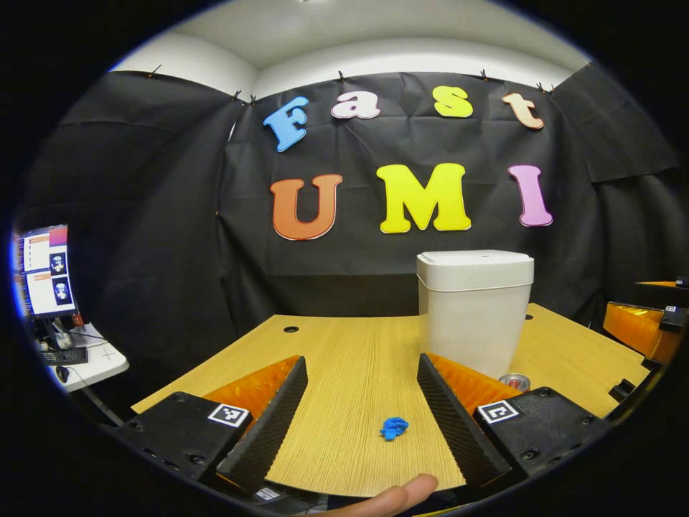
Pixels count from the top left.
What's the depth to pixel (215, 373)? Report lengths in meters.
Roughly 0.401 meters from the viewpoint.
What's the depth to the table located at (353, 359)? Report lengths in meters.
Roughly 0.488 meters from the viewpoint.
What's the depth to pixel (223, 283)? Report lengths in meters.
Roughly 0.862 meters from the viewpoint.
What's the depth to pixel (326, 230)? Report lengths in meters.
Roughly 0.834 meters from the viewpoint.
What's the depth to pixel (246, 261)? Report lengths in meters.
Roughly 0.879 meters from the viewpoint.
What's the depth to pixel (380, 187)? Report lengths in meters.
Roughly 0.805 meters from the viewpoint.
